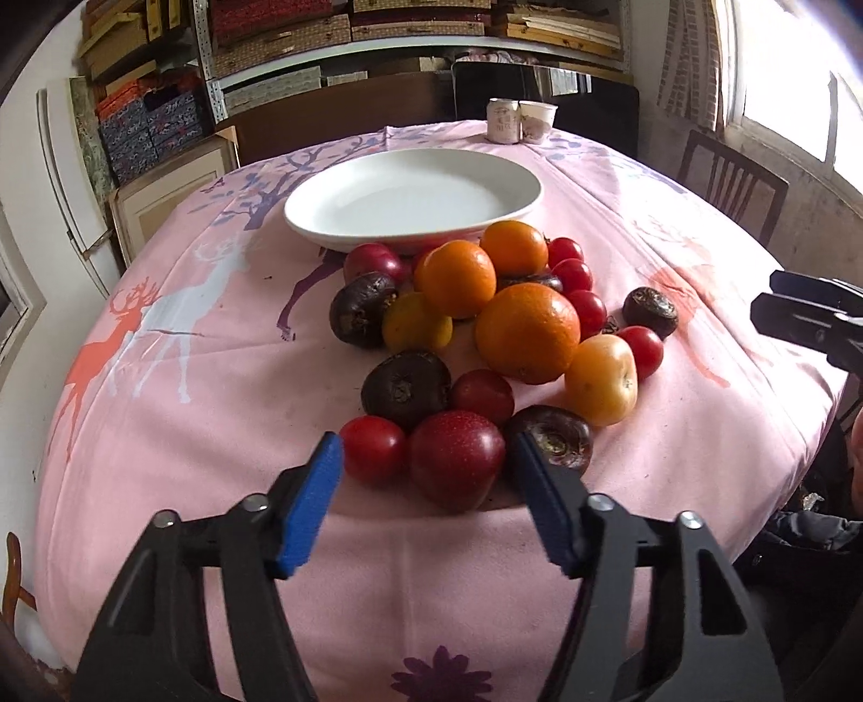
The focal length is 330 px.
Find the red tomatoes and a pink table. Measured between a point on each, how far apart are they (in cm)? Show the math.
Red tomatoes: at (372, 448), depth ≈ 12.7 cm
Pink table: at (178, 410), depth ≈ 16.8 cm
Offset across the image ≈ 13.8 cm
Depth offset = 16.8 - 12.7 = 4.1 cm
Total distance = √(offset across the image² + depth offset²) = √(13.8² + 4.1²) = 14.4 cm
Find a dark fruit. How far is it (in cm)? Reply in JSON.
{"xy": [555, 440], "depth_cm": 12.4}
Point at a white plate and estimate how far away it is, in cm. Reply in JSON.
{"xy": [412, 202], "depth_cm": 32.1}
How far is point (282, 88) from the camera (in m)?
0.880
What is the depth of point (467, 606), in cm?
9.3
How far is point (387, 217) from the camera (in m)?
0.302
